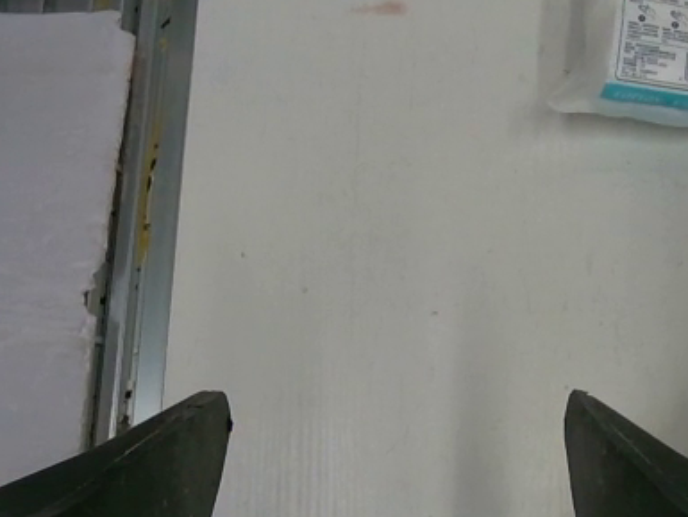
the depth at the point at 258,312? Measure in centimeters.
Depth: 35.5 cm.
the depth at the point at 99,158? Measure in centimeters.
Depth: 39.7 cm.
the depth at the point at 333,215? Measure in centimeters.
Depth: 36.3 cm.
